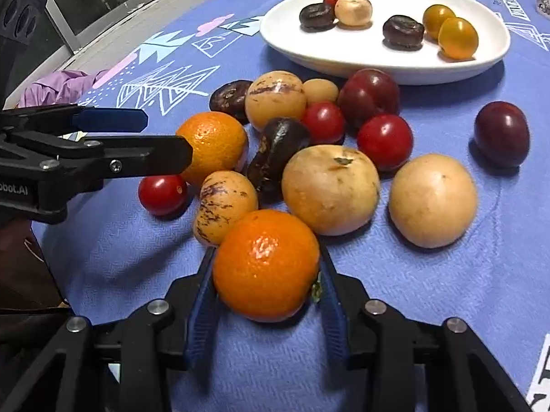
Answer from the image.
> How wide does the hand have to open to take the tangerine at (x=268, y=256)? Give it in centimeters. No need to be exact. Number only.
4
